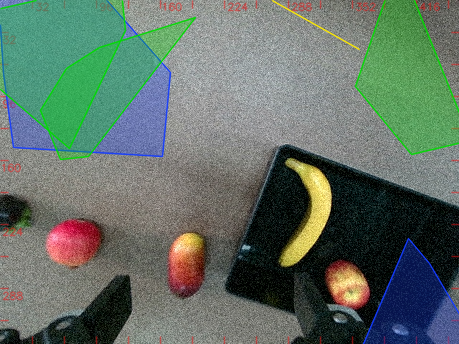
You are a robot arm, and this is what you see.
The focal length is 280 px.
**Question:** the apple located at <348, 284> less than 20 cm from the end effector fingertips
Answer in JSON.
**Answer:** {"value": false}

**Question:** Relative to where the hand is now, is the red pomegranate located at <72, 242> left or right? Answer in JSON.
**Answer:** {"value": "left"}

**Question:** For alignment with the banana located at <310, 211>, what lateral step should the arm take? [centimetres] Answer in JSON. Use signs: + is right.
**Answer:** {"right_cm": 14.0}

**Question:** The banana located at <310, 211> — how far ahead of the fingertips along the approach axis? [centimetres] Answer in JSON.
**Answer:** {"value_cm": 29.6}

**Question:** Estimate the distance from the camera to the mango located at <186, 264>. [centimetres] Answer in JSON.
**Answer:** {"value_cm": 46.8}

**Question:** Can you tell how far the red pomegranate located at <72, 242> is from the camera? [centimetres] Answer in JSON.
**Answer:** {"value_cm": 45.1}

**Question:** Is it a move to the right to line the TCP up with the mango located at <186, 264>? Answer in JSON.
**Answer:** {"value": false}

